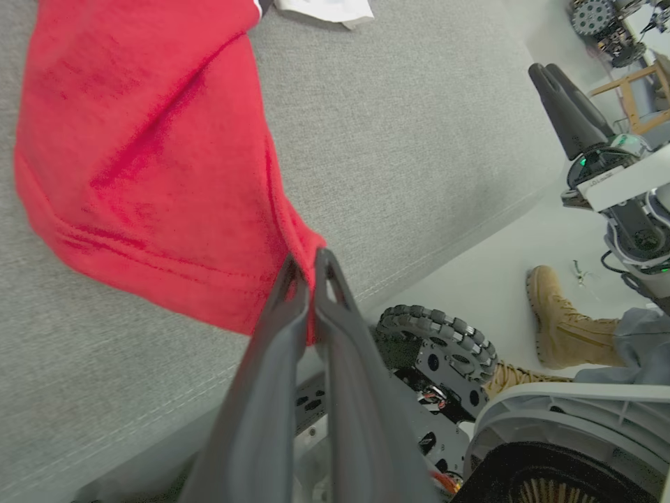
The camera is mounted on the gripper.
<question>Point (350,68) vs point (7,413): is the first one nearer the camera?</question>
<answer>No.</answer>
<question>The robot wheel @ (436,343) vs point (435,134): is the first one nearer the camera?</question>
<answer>No.</answer>
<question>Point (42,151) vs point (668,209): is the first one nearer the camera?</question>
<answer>Yes.</answer>
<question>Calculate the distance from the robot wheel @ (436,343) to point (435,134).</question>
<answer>~32.5 centimetres.</answer>
